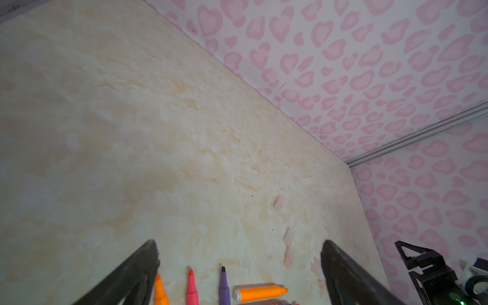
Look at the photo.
**Work out how far the gripper fingertips are from the pink pen near (192, 294). (in inches) Just the number.**
7.4

**Am I supposed to move up or down in my camera frame to point at the purple pen near (224, 293)?**
down

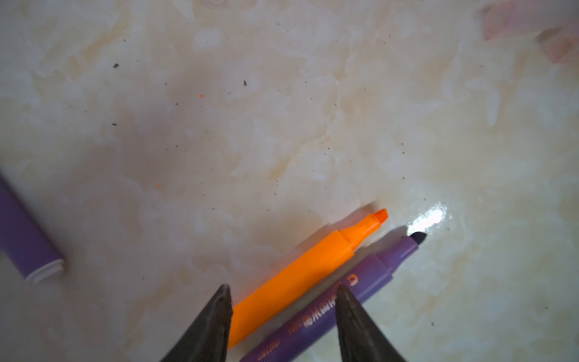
**Work out how far the gripper fingertips are from the orange pen near (326, 257). (in inches) Just the number.**
1.2

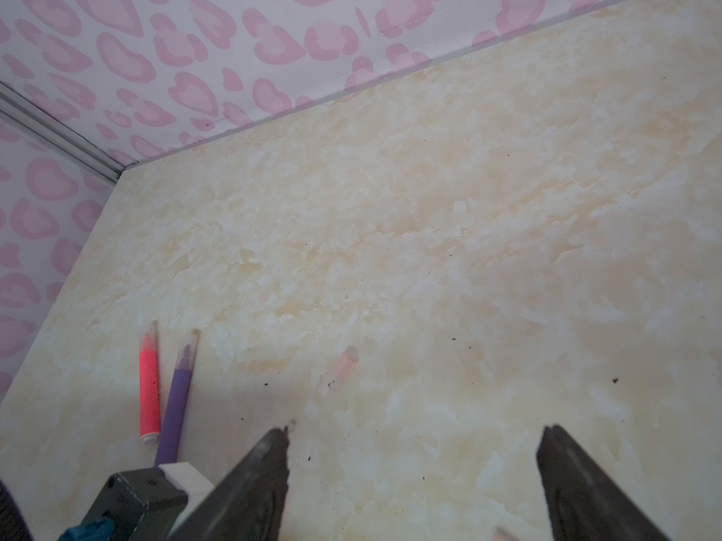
**Work out how far the gripper fingertips are from the purple pen near (168, 444). (in inches) Just the number.**
13.5

